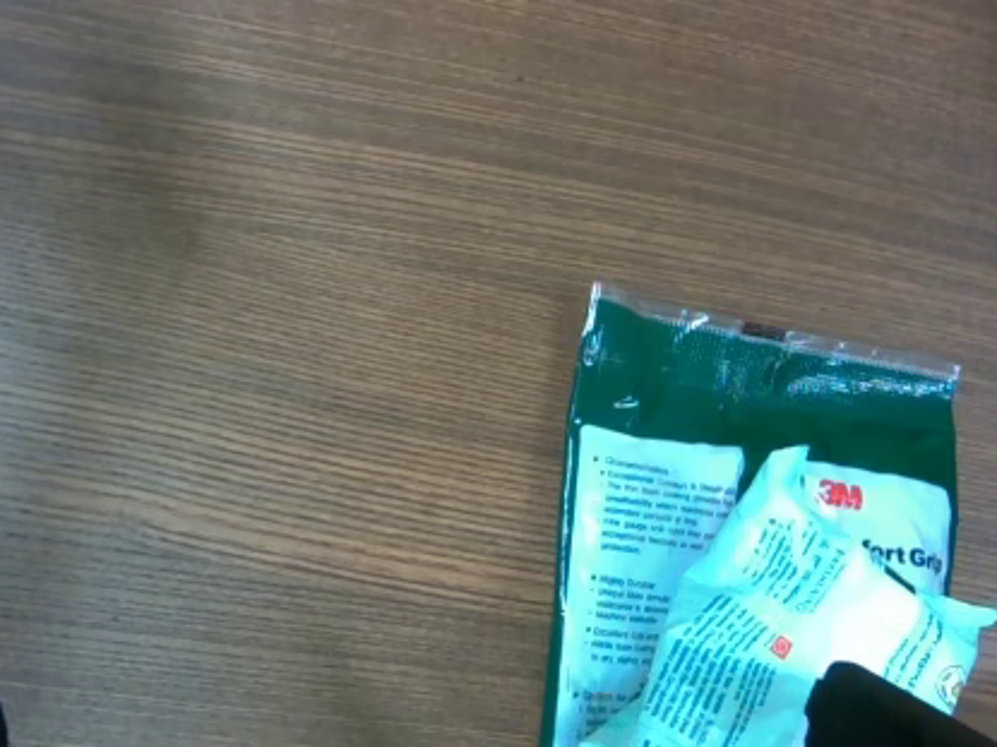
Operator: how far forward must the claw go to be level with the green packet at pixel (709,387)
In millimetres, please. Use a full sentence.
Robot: The approach-axis offset between the TCP and the green packet at pixel (709,387) is 160 mm.
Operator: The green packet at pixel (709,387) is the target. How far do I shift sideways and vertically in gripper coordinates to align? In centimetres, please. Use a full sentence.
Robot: In the gripper's frame, pointing the fingers straight at the green packet at pixel (709,387) calls for a shift of 9.6 cm to the right and 2.4 cm down.
